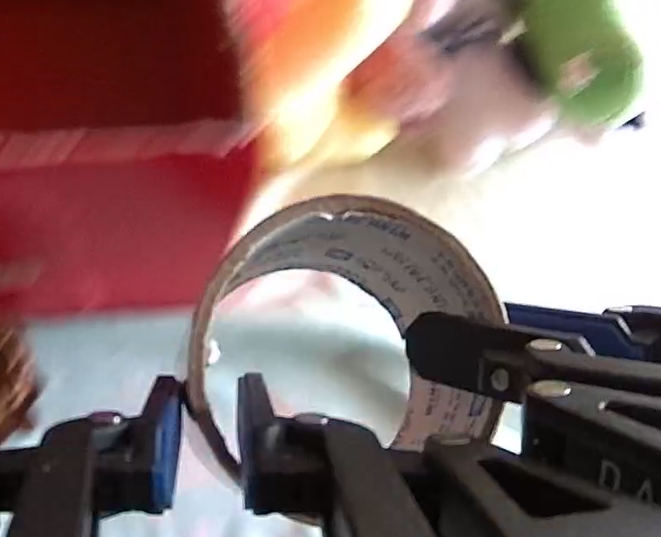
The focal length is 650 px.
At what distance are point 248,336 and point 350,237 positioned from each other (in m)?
0.111

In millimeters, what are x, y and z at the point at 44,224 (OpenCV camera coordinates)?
(-78, -12, 164)

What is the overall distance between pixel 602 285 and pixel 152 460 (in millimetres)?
298

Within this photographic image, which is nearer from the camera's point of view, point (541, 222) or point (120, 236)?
point (120, 236)

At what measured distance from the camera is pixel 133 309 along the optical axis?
0.235 meters

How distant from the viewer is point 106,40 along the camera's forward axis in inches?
11.56

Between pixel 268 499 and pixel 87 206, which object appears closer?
pixel 268 499

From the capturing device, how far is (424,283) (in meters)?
0.159

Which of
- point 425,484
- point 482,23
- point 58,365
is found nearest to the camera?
point 425,484

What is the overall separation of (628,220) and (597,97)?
121 millimetres

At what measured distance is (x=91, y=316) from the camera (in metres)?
0.236

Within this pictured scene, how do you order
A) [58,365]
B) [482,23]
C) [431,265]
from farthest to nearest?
1. [482,23]
2. [58,365]
3. [431,265]

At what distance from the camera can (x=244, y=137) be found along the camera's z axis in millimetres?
151

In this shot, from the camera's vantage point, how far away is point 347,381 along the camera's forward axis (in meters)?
0.258

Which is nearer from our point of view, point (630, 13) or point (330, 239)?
point (330, 239)

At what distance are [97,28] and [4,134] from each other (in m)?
0.078

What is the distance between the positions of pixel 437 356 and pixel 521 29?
0.210 m

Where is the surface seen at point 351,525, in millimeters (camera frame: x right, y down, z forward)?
(3, 31, 73)

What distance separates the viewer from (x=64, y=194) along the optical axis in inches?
6.00

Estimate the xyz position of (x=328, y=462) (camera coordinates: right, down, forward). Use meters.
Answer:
(0.000, 0.028, 0.091)

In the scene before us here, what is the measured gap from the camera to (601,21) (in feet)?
0.873

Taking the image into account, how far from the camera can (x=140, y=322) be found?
24.4cm

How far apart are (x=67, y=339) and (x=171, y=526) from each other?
0.083m
